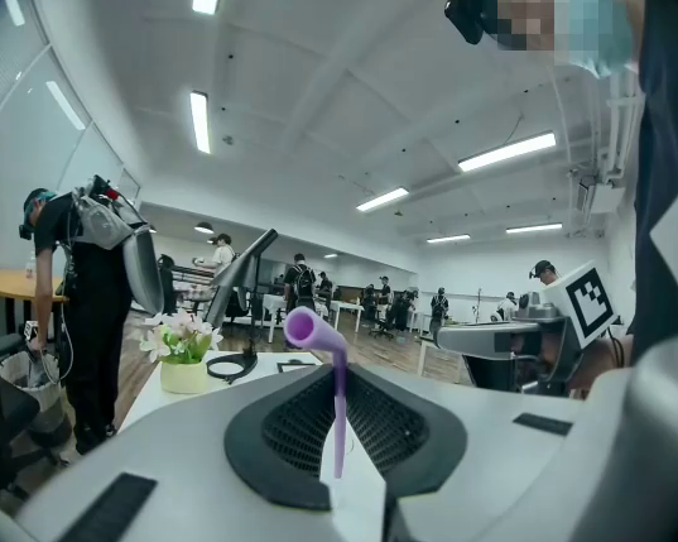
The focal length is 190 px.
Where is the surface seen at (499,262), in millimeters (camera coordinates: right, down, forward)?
(4496, -252, 4457)

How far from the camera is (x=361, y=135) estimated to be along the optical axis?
9.486 feet

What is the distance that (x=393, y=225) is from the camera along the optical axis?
588.3 centimetres

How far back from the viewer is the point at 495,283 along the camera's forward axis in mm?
4473

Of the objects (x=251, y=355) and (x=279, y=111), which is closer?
(x=251, y=355)

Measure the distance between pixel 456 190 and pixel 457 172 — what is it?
1.693 feet

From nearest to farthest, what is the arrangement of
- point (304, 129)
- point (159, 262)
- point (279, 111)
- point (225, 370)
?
1. point (225, 370)
2. point (159, 262)
3. point (279, 111)
4. point (304, 129)

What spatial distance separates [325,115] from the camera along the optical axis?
101.50 inches

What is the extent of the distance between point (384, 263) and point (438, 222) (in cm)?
202.8

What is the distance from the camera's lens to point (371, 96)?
2.127 meters

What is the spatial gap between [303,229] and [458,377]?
434.6 centimetres

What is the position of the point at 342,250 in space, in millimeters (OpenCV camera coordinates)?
(105, -552, 5166)

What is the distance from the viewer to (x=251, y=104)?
2.337m

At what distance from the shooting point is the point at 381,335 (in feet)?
16.597

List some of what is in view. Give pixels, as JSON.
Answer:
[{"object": "straw", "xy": [340, 391]}]

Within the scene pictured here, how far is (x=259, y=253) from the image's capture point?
0.656 meters

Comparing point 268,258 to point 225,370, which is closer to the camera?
point 225,370

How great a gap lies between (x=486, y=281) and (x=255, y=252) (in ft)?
19.829
